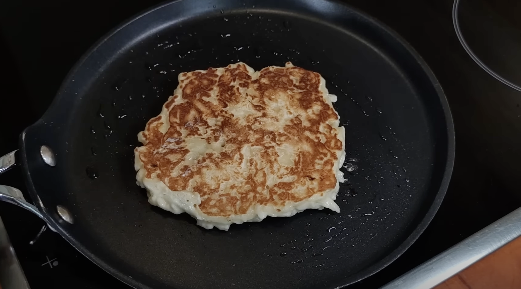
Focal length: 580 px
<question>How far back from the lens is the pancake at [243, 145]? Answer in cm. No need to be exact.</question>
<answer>Roughly 39 centimeters from the viewpoint.</answer>
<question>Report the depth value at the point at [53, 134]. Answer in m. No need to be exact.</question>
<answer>Its depth is about 0.40 meters.</answer>
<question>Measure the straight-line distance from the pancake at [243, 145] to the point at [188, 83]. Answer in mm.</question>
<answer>About 68 millimeters.</answer>
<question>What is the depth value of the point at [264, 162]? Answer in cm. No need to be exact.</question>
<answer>Estimated at 39 centimeters.</answer>
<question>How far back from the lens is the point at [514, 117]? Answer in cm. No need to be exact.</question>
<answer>Roughly 44 centimeters from the viewpoint.</answer>
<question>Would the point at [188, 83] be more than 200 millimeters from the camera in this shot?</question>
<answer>Yep.</answer>
